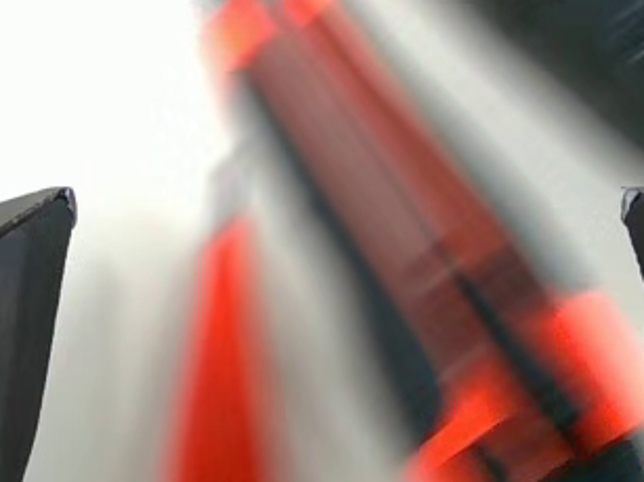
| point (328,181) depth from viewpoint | 15.0 centimeters. |
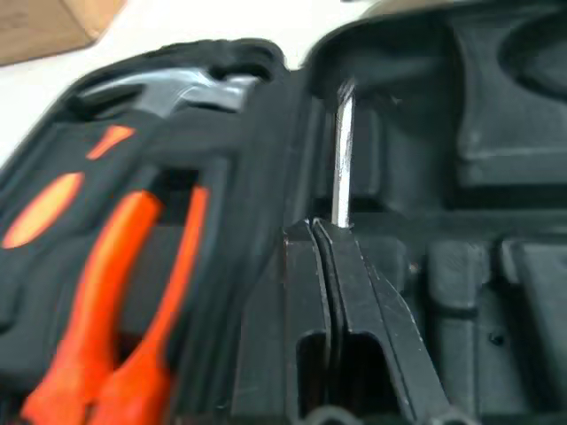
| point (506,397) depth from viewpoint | 7.8 centimeters. |
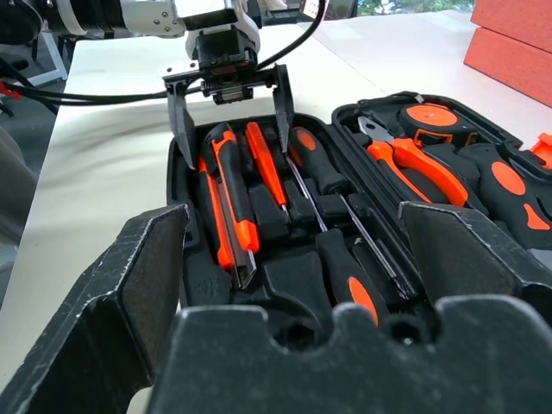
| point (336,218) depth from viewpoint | 24.2 centimeters. |
